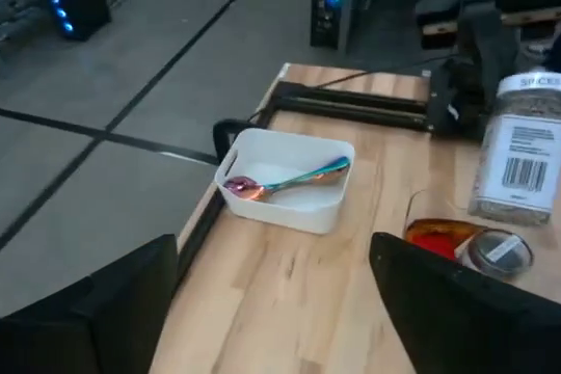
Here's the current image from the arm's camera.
The gap from the gripper tips to the copper spoon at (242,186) is around 44 cm.
Counting only the direction the gripper points, the seasoning jar at (529,128) is ahead of the jaw tips by 14 cm.
Relative to the end effector, the seasoning jar at (529,128) falls on the right.
